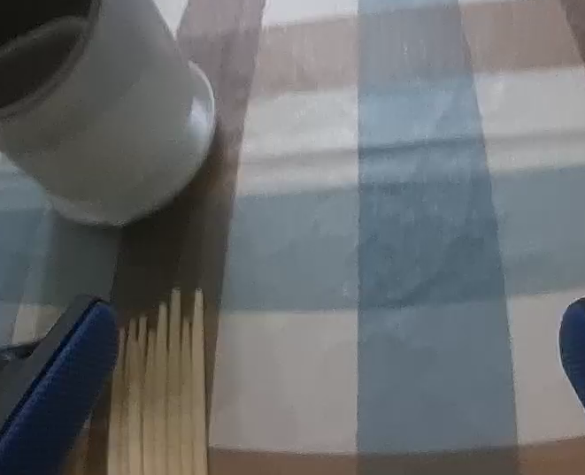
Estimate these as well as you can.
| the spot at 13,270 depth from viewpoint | 30.1 centimetres |
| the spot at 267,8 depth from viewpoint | 34.3 centimetres |
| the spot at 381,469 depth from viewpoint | 20.4 centimetres |
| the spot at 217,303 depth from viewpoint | 25.7 centimetres |
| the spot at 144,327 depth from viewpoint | 26.1 centimetres |
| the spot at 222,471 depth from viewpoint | 22.1 centimetres |
